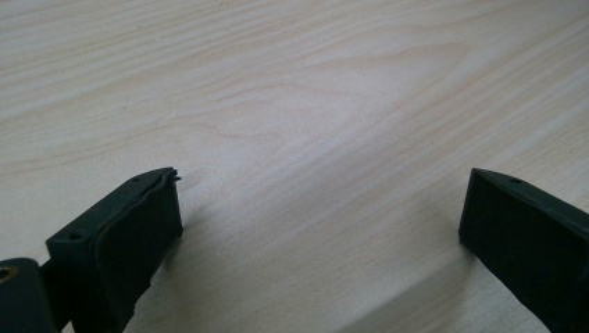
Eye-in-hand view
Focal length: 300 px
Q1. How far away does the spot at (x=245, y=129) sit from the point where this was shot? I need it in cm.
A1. around 11.5 cm

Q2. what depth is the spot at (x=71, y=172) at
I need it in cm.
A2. around 10.7 cm

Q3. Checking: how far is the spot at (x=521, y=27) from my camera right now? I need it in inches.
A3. around 5.5 in

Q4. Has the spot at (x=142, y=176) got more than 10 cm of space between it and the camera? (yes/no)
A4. no

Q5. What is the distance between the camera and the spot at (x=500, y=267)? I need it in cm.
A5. around 7.3 cm

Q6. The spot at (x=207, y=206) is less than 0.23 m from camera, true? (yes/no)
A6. yes

